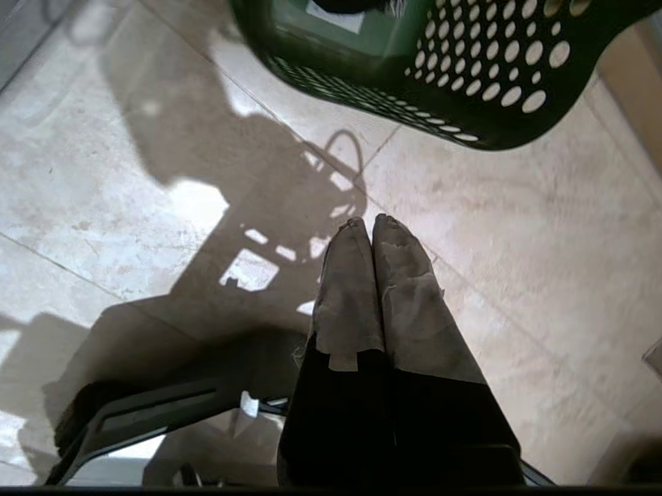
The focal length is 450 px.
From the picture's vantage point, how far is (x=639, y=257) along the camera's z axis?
0.859 m

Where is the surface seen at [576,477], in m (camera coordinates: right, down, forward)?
(0.581, 0.543, 1.056)

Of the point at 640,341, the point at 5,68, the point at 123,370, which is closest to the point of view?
the point at 5,68

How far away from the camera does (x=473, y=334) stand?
82.3 centimetres

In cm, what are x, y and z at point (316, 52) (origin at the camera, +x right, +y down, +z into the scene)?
(-1.9, -25.4, 58.3)

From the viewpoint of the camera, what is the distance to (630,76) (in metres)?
0.670

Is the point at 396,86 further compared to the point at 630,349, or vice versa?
the point at 630,349

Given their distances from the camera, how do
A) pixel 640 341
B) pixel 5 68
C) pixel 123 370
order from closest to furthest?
pixel 5 68
pixel 123 370
pixel 640 341

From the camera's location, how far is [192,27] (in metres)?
0.547

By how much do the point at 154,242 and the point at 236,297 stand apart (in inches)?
5.72

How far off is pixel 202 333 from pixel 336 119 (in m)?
0.378

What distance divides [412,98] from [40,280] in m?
0.538

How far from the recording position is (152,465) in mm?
456

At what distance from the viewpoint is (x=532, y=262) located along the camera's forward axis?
2.614 feet

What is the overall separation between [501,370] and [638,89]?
534mm

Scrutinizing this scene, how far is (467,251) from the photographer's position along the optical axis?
75.5cm

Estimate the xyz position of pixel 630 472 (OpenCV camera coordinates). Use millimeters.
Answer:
(742, 556, 1102)

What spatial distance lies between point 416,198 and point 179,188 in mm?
348

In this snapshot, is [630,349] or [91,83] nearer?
[91,83]

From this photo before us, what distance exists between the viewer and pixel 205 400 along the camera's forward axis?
479mm

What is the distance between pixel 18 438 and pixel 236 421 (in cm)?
44.2

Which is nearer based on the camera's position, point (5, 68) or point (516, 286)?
point (5, 68)

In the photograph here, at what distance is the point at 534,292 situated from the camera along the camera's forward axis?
0.820 meters
